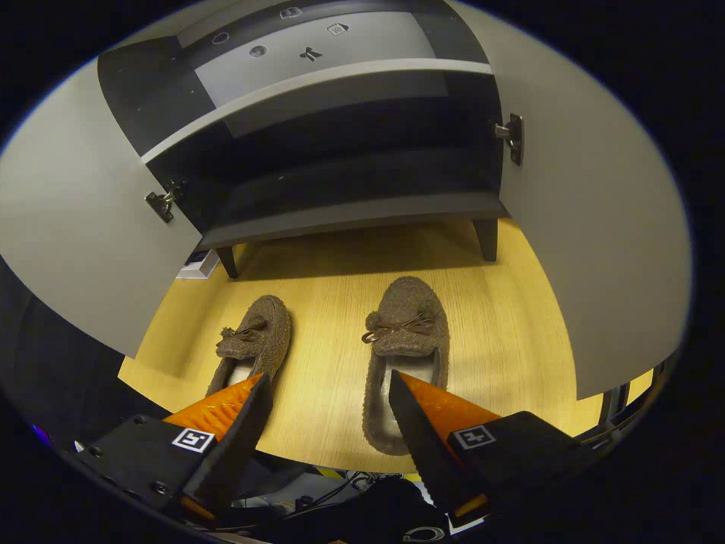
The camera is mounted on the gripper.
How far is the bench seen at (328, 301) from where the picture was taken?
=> 0.357 m
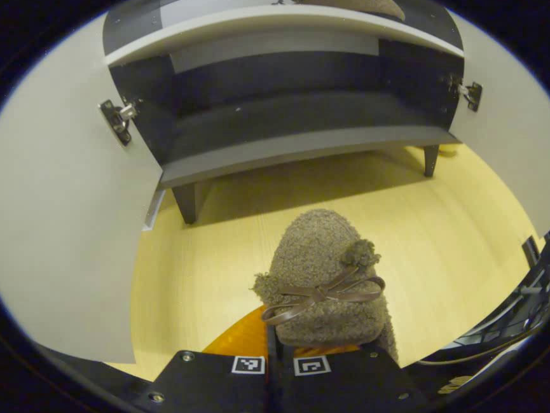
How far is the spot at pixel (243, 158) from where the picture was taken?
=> 0.162 m
